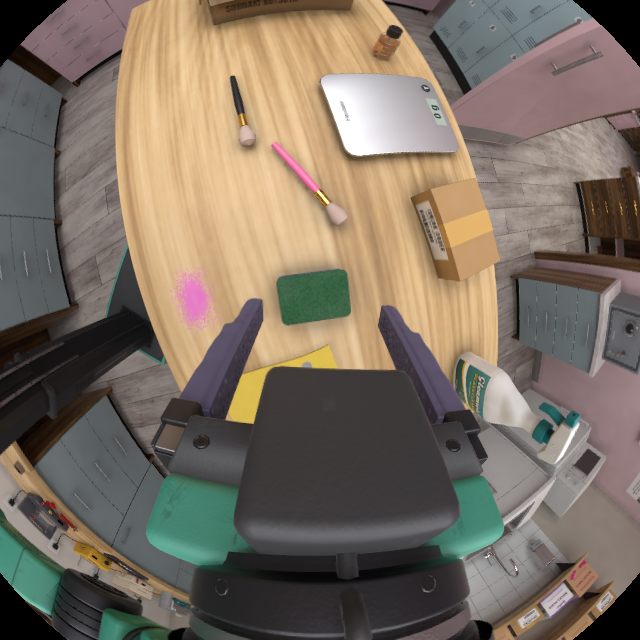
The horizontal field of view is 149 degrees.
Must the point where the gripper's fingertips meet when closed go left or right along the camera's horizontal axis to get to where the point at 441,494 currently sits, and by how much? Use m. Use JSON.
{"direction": "right", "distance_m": 0.016}

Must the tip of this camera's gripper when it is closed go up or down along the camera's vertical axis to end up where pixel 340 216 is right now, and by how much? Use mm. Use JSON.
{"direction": "up", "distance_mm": 133}

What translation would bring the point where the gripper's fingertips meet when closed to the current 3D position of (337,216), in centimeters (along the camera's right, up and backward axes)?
(2.2, 13.3, -14.0)

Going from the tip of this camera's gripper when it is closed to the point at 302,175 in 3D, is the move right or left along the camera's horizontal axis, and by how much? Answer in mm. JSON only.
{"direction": "left", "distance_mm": 25}

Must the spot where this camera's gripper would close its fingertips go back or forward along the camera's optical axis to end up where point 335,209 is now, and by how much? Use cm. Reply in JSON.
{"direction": "forward", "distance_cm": 13.9}

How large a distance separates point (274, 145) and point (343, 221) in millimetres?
151

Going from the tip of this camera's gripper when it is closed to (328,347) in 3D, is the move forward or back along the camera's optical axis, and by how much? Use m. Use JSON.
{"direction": "forward", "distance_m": 0.201}

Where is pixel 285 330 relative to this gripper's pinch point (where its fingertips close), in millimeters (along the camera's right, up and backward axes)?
(-52, -21, -190)

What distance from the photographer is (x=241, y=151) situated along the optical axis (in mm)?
287

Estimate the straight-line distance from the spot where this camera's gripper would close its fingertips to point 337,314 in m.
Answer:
0.164

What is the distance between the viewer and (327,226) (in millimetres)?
332

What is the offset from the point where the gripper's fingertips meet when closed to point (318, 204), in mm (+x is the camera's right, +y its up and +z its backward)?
(-3, 159, -155)

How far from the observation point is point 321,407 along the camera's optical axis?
0.040 m

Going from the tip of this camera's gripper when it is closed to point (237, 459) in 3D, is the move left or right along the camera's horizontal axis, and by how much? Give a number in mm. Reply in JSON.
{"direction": "left", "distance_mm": 21}

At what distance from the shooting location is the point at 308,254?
33.8 centimetres

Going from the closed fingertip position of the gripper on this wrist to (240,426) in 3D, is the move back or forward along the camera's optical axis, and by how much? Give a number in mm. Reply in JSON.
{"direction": "back", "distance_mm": 109}

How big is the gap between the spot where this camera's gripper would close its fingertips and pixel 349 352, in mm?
225

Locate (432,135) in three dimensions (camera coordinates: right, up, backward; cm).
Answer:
(18.8, 30.8, -29.8)
